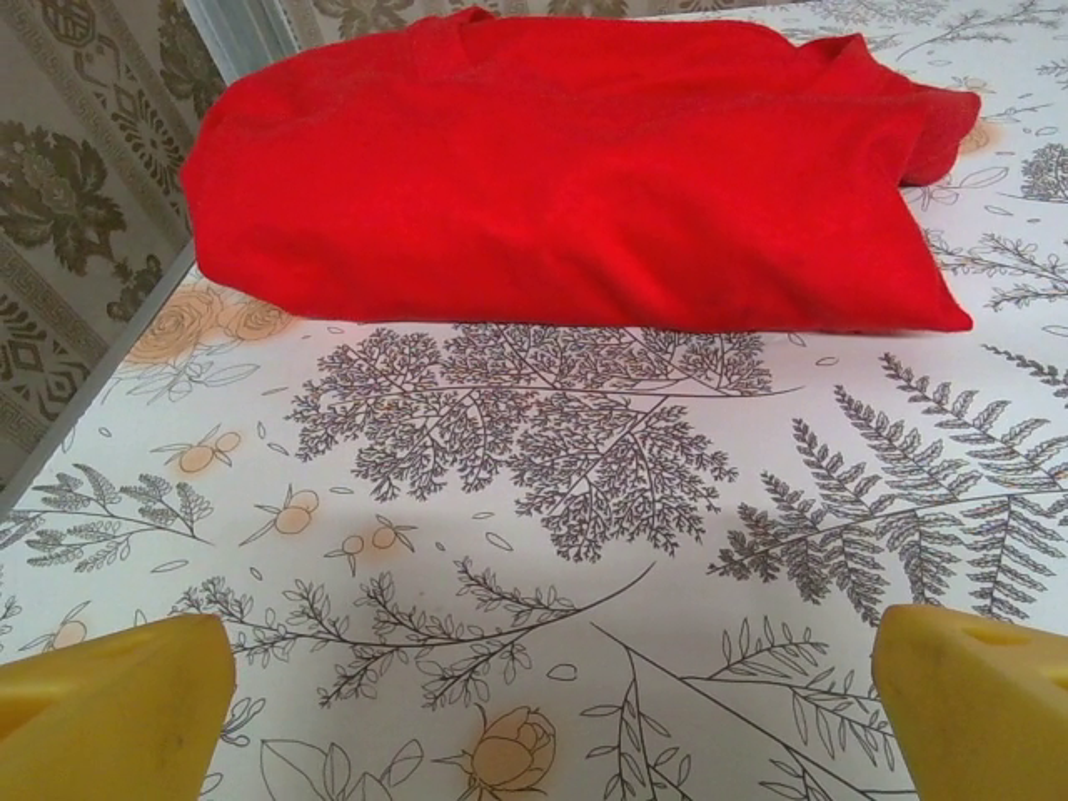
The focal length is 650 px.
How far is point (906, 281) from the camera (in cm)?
17.4
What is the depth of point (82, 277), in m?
0.321
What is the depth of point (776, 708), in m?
0.140
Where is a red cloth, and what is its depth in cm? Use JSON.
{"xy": [469, 166], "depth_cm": 19.1}
